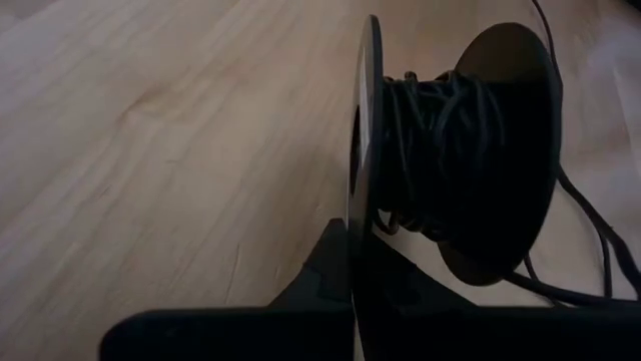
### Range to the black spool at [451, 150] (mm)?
roughly 80 millimetres

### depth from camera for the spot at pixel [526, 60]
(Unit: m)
roughly 0.08 metres

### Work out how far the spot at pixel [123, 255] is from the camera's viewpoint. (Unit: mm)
roughly 89 millimetres

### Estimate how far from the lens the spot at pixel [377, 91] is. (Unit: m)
roughly 0.07 metres

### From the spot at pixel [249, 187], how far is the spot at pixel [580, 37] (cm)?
roughly 33 centimetres

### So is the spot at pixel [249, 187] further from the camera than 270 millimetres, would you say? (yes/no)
no

